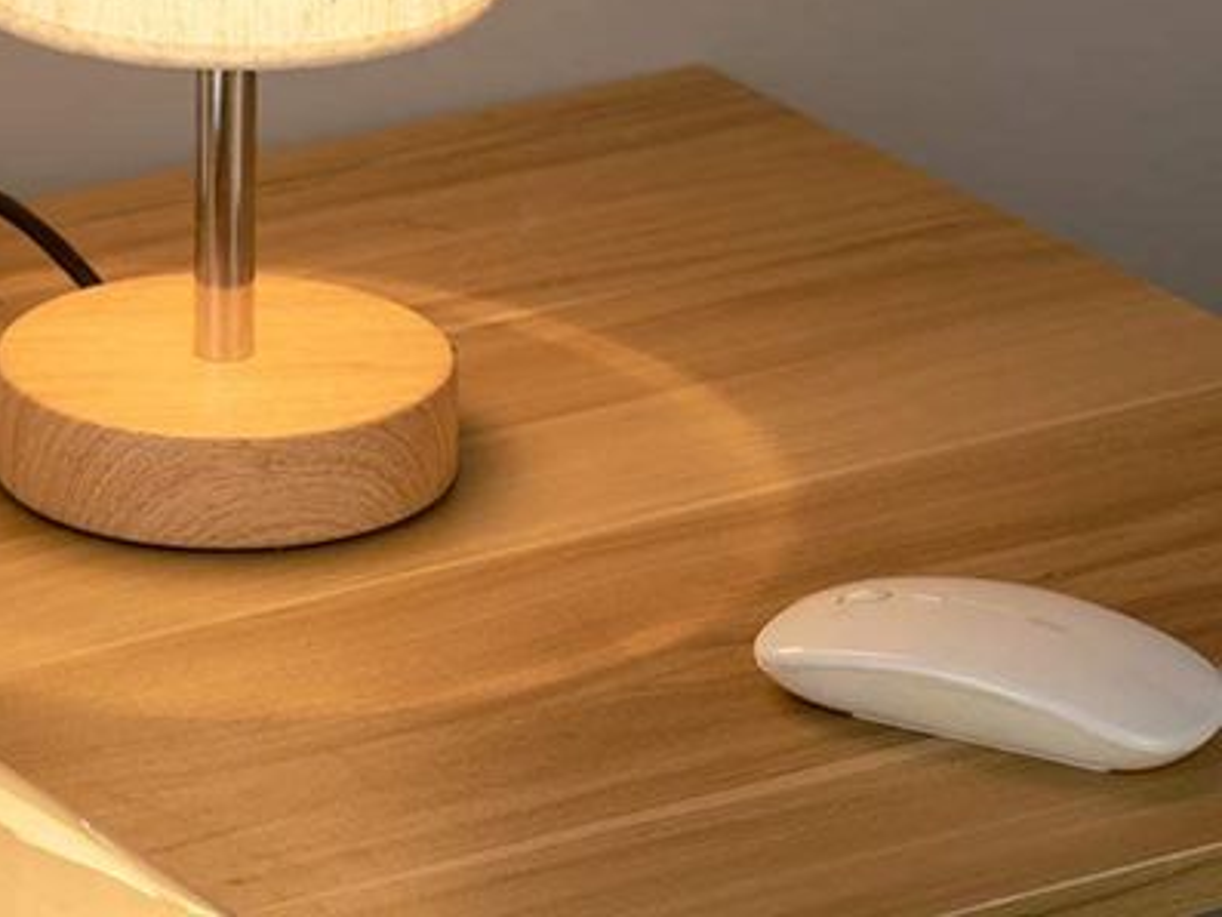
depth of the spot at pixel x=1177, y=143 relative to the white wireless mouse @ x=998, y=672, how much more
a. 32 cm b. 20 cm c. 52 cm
c.

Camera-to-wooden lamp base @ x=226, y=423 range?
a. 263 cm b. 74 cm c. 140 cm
c.

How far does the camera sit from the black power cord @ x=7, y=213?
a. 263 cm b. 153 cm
b.

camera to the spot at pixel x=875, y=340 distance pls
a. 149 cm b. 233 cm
a.

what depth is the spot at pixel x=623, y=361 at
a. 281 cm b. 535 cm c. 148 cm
c.

